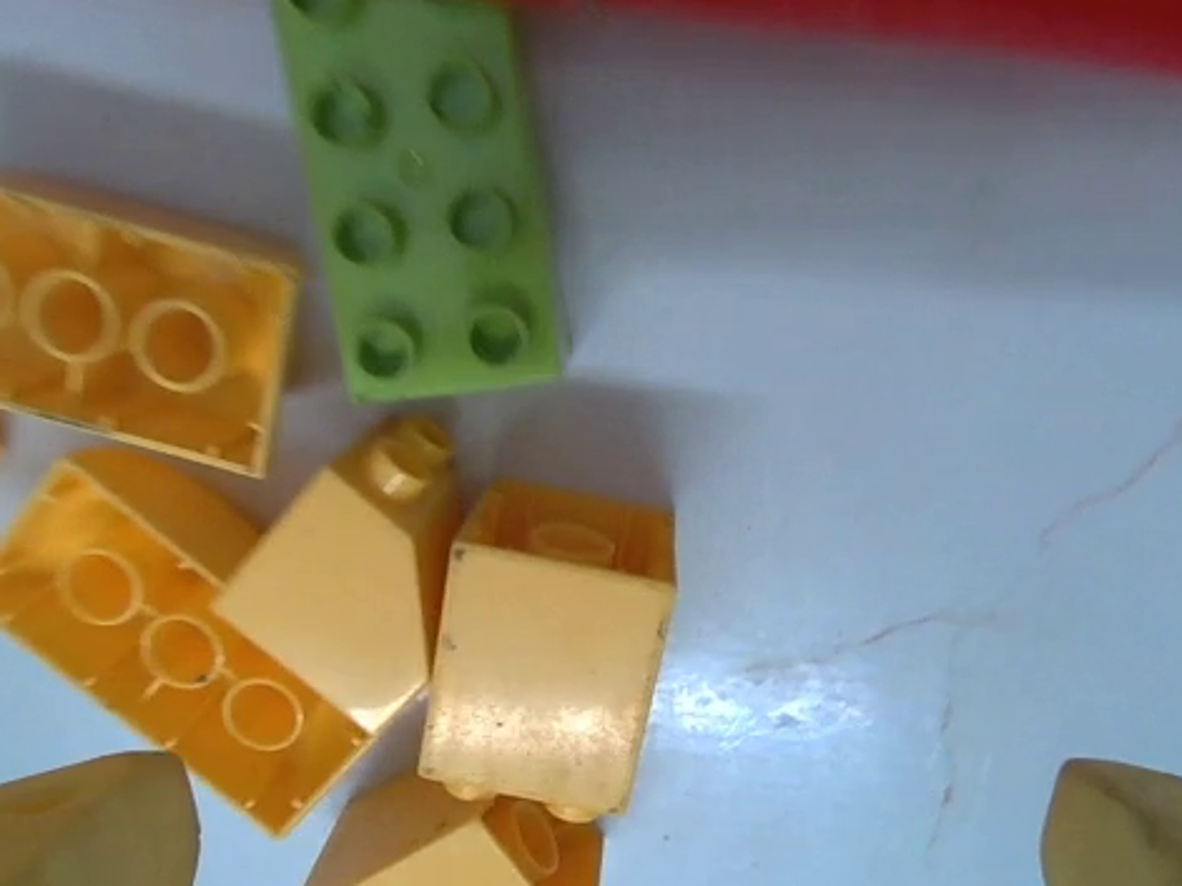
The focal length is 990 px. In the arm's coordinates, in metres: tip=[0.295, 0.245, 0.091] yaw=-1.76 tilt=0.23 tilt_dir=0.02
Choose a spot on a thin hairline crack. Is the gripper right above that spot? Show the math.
Thin hairline crack: at (1120, 488)
Going straight down, the gripper lands at: (636, 617)
Error right in the image ≈ 0.078 m
Error up in the image ≈ 0.012 m
Image right, in the arm's axes = (cos(yaw), sin(yaw)) = (cos(-1.76), sin(-1.76)) = (-0.188, -0.982)
Image up, in the arm's axes = (-sin(yaw), cos(yaw)) = (0.982, -0.188)
Move = error right × image right + error up × image up = 0.078 × (-0.188, -0.982) + 0.012 × (0.982, -0.188) = (-0.003, -0.079) m
New position = tip + move = (0.295, 0.245) + (-0.003, -0.079) = (0.292, 0.166) m
Distance to move = √((-0.003)² + (-0.079)²) = 0.079 m
Lined up (within 0.02 m)? 0.079 ≥ 0.02, so no
